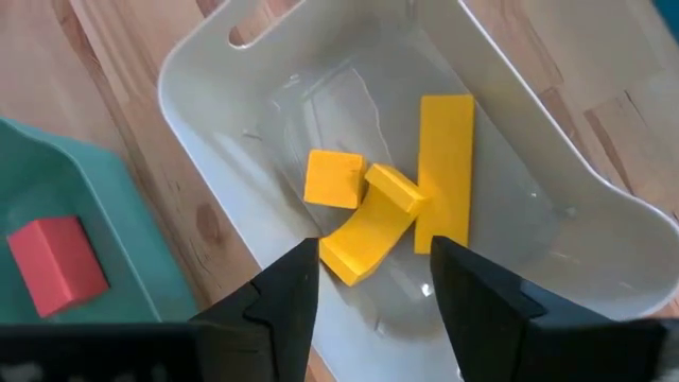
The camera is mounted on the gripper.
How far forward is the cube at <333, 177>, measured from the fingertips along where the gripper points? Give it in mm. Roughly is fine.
Approx. 87 millimeters.

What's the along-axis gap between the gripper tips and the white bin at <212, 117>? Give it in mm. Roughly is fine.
92 millimeters forward.

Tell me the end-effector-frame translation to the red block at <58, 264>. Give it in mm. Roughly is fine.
The hand-frame displacement from the fingertips to the red block at <58, 264> is 203 millimeters to the left, 70 millimeters down and 101 millimeters forward.

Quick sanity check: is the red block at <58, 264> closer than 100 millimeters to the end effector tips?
no

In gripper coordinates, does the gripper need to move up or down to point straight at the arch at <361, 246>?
In gripper coordinates, the vertical direction toward the arch at <361, 246> is down.

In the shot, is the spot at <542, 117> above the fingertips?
Yes.

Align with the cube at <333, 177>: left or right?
For the cube at <333, 177>, it's left.

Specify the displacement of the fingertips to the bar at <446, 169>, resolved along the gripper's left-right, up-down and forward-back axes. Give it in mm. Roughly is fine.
Go 46 millimeters to the right, 1 millimeter up and 88 millimeters forward.

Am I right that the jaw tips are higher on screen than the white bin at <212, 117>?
No.

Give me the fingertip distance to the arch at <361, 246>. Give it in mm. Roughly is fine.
That's about 86 millimeters.

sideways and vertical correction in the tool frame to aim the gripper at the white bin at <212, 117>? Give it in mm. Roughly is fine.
Aligning the claw with the white bin at <212, 117> in the tool frame takes 82 millimeters to the left and 29 millimeters up.

